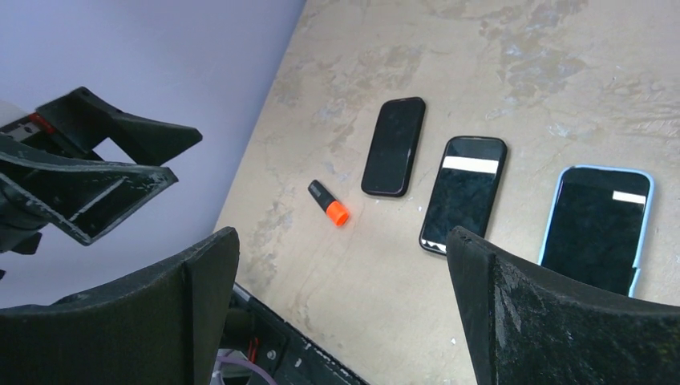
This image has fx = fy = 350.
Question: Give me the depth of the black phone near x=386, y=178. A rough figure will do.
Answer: 0.50 metres

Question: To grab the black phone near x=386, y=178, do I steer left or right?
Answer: Right

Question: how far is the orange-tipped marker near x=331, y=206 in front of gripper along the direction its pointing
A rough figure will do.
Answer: 0.25 metres

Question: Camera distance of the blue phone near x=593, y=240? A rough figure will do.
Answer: 0.32 metres

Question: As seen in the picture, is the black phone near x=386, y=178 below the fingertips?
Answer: No

